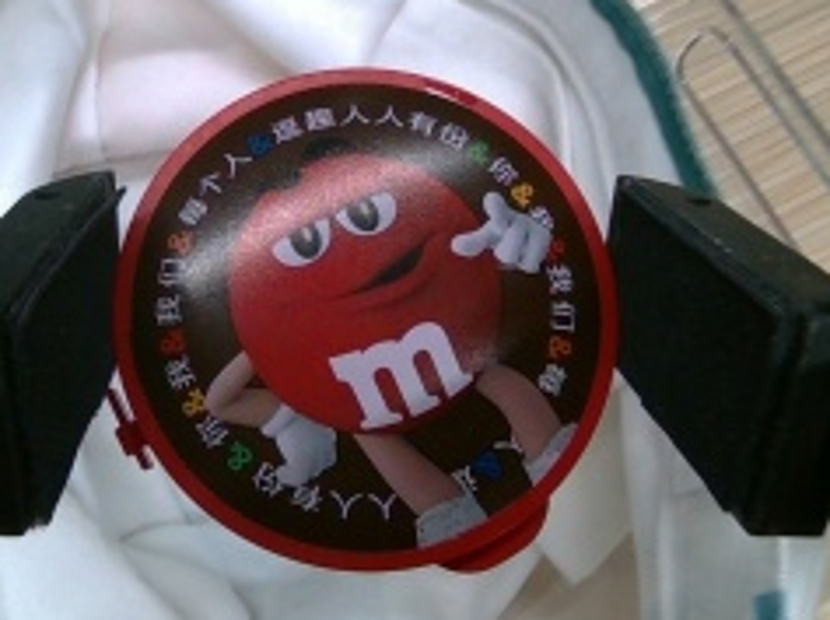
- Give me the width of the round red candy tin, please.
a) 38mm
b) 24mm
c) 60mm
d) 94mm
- c
